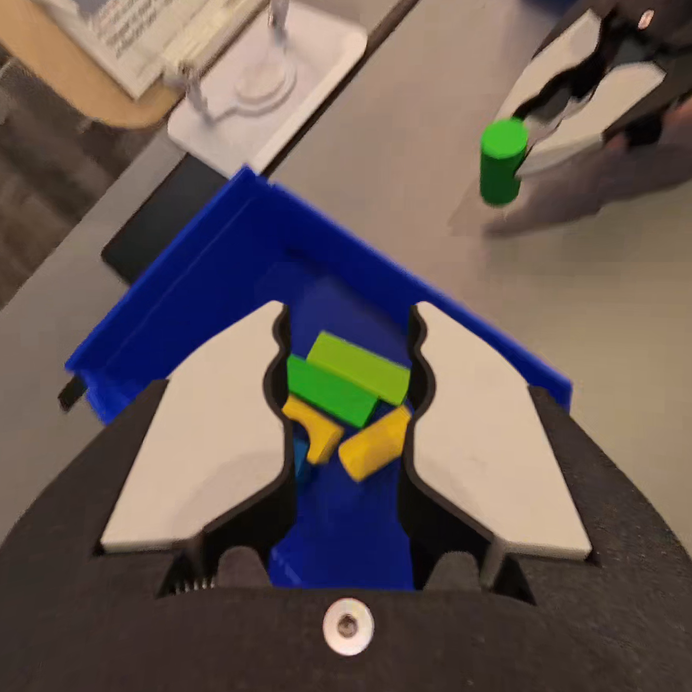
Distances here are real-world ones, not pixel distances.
[request] How far is it from the point at column 355, row 331 over to the point at column 67, row 472?
[reply] 0.307 m
[request] How far does the point at column 355, row 331 lie from the point of view of this shot?
[reply] 0.373 m
[request] Which of the point at column 67, row 472 or the point at column 44, row 30 is the shorter distance from the camera?
[reply] The point at column 67, row 472
[request] How far is the point at column 242, row 223 from where the picture was taken?
[reply] 0.355 m
